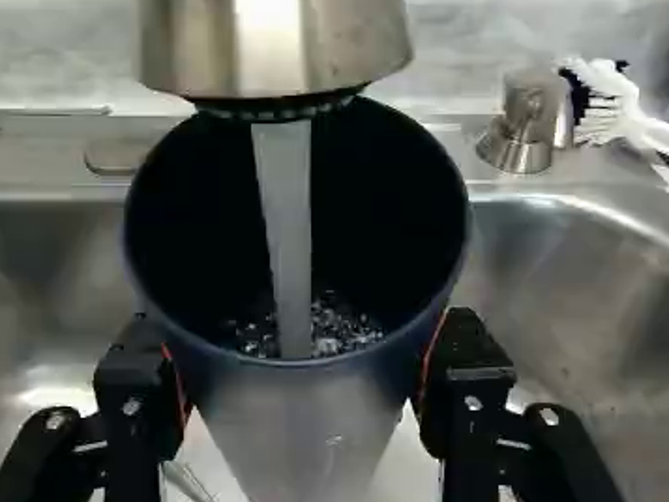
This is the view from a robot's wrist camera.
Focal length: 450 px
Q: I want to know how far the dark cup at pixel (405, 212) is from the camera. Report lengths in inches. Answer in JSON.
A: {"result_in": 5.2}
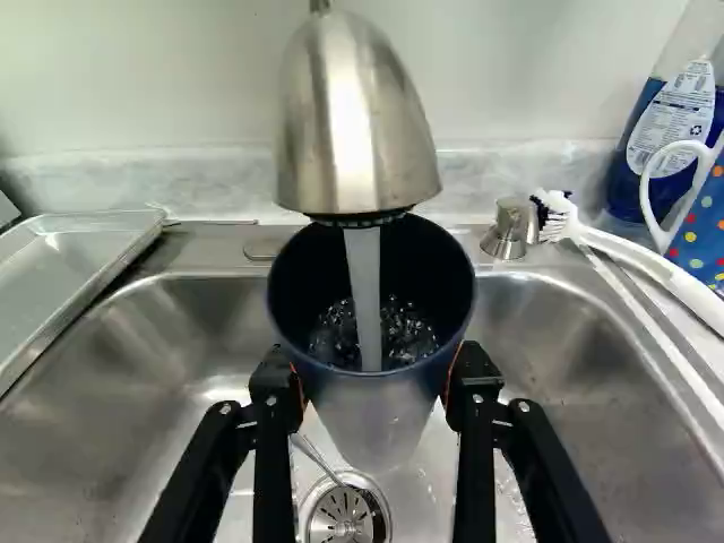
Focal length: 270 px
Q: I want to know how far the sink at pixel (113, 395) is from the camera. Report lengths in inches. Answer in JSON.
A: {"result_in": 11.0}
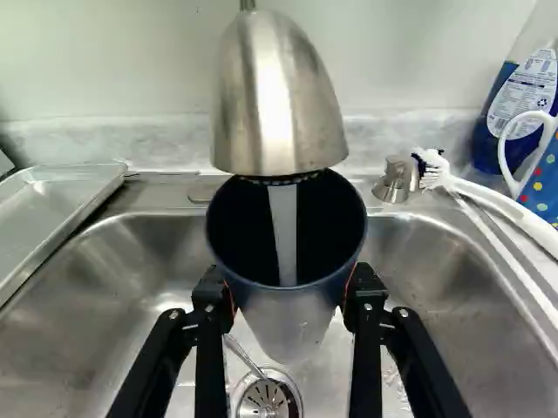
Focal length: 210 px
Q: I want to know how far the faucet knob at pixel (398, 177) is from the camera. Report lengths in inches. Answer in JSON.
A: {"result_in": 11.5}
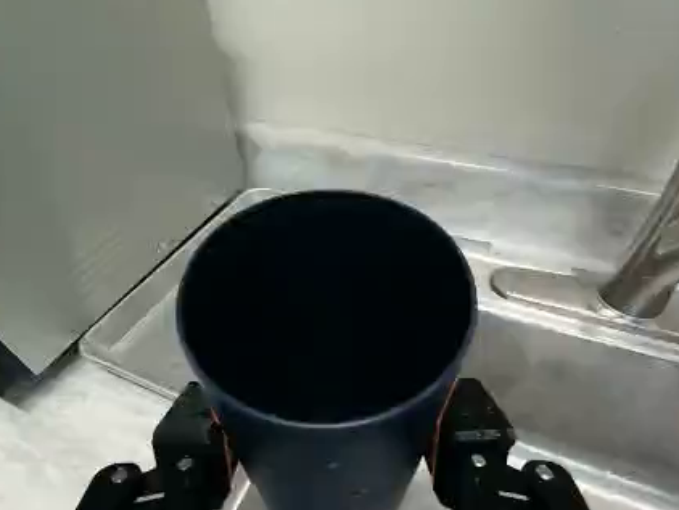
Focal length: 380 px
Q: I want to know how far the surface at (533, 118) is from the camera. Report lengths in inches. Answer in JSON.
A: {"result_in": 17.0}
